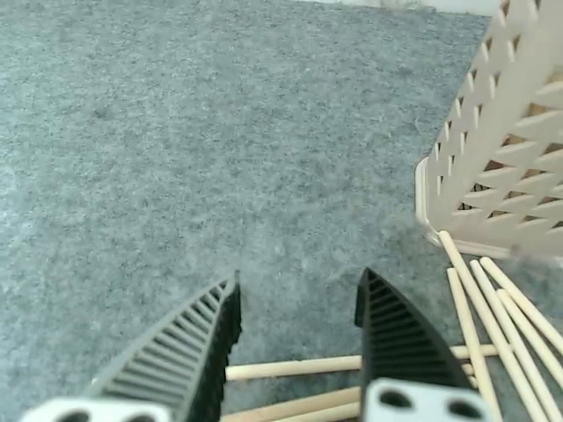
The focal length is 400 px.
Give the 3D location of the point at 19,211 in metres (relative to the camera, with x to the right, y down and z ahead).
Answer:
(-0.142, 0.001, 0.222)

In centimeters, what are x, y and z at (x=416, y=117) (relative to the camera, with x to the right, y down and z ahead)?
(9.8, -6.3, 27.7)

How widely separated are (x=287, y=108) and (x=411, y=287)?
144 millimetres

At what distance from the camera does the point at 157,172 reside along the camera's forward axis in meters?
0.245

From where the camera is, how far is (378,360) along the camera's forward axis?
8.8 centimetres

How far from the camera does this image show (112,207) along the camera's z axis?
0.743ft

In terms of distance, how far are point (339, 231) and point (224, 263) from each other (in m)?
0.066

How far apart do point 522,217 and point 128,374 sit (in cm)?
18.7

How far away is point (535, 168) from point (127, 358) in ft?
0.548

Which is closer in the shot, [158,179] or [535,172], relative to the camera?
[535,172]

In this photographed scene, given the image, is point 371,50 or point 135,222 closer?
point 135,222

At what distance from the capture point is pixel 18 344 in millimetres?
183

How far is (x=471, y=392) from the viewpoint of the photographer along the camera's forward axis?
7.7 centimetres

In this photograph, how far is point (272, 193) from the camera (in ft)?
0.776

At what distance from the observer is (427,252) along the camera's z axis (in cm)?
21.8

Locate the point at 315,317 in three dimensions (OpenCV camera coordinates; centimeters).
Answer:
(1.9, 5.3, 19.5)

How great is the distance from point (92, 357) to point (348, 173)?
0.556ft

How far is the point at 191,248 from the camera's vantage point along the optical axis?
0.699 feet

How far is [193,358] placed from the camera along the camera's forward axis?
89mm

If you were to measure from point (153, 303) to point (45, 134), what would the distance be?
0.467 ft
